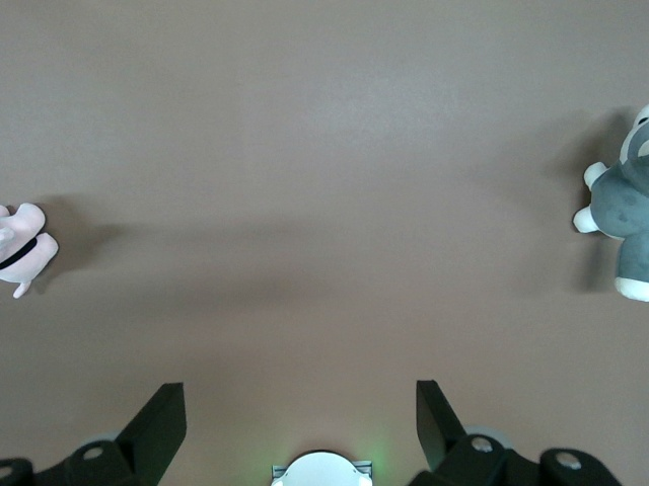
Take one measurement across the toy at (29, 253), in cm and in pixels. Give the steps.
Physical span: about 13.5 cm
Endpoints: (29, 204), (29, 287)
Span in pixels = 287 - 204 = 83 px
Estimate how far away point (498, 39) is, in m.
0.57
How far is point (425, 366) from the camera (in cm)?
69.0
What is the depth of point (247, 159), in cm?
60.5
